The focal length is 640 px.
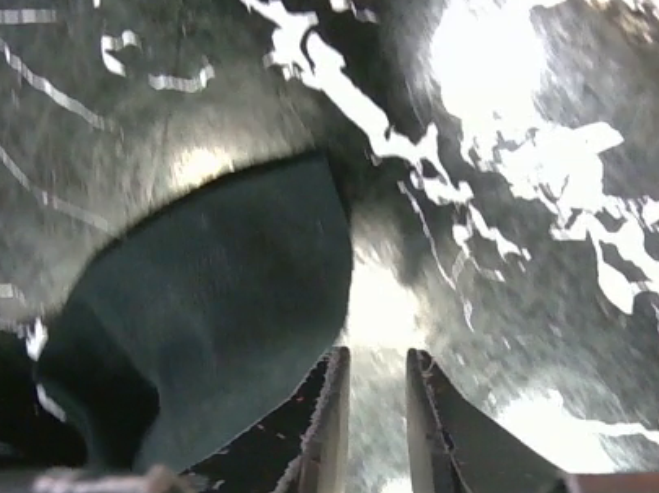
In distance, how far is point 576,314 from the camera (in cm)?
16.4

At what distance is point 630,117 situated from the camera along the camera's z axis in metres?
0.140

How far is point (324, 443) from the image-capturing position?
9.7 cm

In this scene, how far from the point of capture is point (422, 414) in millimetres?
110

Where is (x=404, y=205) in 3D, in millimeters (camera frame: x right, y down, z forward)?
(18, -10, 152)

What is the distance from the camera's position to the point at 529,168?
0.479 ft

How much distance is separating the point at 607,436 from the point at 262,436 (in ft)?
0.436

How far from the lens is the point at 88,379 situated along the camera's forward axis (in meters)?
0.173

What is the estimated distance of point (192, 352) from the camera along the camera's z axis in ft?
0.545

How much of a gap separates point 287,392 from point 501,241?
7.0 cm

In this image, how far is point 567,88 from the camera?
137mm

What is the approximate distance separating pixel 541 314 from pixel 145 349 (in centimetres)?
10.4

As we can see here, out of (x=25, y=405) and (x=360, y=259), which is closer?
(x=360, y=259)

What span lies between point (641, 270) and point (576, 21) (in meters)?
0.066

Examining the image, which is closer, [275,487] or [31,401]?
[275,487]

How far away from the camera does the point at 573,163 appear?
0.475 ft

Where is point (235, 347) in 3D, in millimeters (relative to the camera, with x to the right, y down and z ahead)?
(-24, 26, 165)

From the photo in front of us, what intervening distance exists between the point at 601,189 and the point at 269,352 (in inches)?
3.62

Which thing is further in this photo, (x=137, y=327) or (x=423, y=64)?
(x=137, y=327)

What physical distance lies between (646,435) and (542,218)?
0.278 feet

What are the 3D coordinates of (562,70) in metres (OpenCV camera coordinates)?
(0.050, -0.038, 0.135)

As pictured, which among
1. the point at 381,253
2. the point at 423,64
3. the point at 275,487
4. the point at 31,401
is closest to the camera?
the point at 275,487

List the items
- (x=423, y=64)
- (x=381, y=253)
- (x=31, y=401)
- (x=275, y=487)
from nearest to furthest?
(x=275, y=487), (x=423, y=64), (x=381, y=253), (x=31, y=401)
